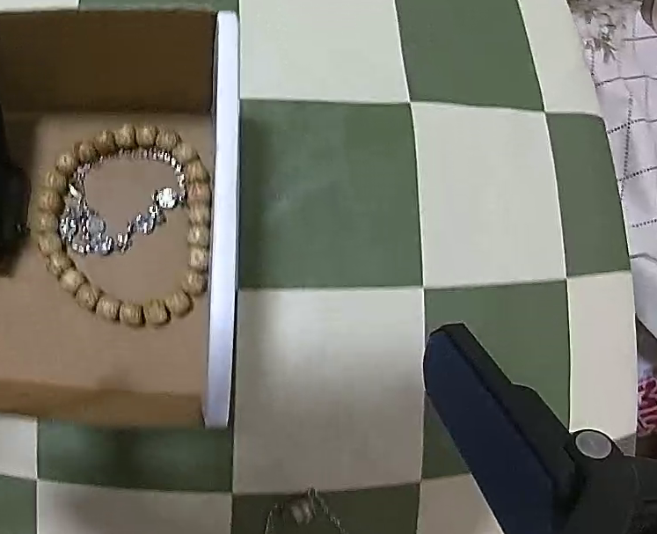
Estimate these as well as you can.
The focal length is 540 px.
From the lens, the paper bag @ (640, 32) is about 60.6 centimeters away.
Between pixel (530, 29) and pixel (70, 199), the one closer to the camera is pixel (70, 199).
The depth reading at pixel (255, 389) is 20.1 centimeters.
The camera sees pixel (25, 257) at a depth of 18.7 centimeters.
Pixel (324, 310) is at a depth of 21.1 centimeters.
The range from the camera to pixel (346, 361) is 21.1 centimeters.
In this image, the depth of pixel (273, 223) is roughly 21.2 centimeters.
